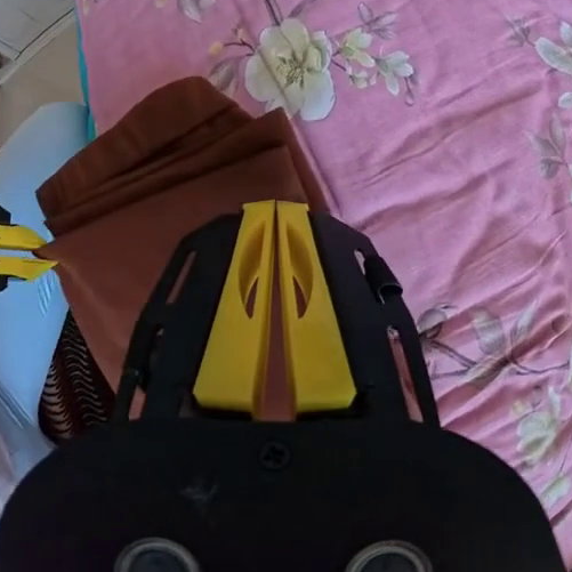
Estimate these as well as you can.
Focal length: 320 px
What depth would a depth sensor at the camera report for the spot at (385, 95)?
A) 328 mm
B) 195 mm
B) 195 mm

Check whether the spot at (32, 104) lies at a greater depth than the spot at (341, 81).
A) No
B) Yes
B) Yes

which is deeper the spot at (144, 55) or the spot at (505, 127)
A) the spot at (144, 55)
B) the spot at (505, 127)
A) the spot at (144, 55)

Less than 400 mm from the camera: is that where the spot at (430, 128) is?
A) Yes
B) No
A) Yes

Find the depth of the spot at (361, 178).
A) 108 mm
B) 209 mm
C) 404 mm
B) 209 mm

